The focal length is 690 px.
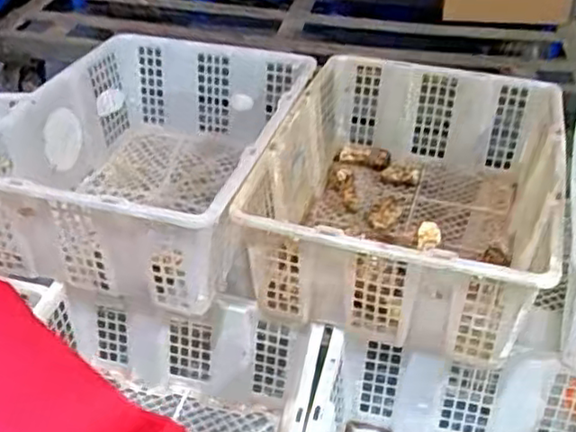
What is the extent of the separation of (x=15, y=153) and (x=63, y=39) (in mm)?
553

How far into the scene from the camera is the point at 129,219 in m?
0.758

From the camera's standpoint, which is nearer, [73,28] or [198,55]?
[198,55]

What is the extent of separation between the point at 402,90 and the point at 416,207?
0.613ft

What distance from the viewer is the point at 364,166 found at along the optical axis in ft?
3.575

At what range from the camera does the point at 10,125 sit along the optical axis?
1.000m

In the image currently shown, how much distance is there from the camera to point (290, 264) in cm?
78.3

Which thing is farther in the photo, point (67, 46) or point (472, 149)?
point (67, 46)

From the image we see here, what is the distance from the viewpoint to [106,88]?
114.4cm

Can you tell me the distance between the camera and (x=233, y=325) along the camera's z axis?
2.906 feet

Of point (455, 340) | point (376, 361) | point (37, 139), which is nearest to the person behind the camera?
point (455, 340)

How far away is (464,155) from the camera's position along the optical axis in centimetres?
107.2

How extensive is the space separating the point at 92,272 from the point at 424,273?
0.410m

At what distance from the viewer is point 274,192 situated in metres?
0.857

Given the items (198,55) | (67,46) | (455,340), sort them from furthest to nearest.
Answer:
(67,46) > (198,55) > (455,340)

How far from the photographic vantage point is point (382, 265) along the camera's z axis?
0.723 meters

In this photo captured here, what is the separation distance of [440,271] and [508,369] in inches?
8.10

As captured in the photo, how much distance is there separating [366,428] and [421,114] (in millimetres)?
483

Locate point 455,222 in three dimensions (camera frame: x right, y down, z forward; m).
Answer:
(0.241, 0.010, 1.001)

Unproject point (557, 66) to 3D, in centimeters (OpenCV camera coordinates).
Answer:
(47.0, -26.2, 122.0)

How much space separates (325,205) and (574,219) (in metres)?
0.359

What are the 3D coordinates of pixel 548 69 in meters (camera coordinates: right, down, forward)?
(0.457, -0.257, 1.226)

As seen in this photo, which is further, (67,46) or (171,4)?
(171,4)
